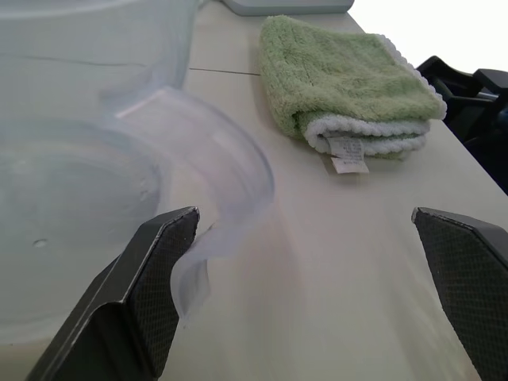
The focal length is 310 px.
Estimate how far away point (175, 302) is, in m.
0.07
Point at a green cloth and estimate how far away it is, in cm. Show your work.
Location: (341, 88)
Edge pixels: (259, 75), (445, 113)
Size in pixels = √((445 − 259)² + (113 − 75)²) = 190 px
Real size ≈ 13.8 cm
Distance = focal length × real size / size in pixels = 310 × 13.8 / 190 = 22.5 cm
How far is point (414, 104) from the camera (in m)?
0.23
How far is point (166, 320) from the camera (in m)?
0.07
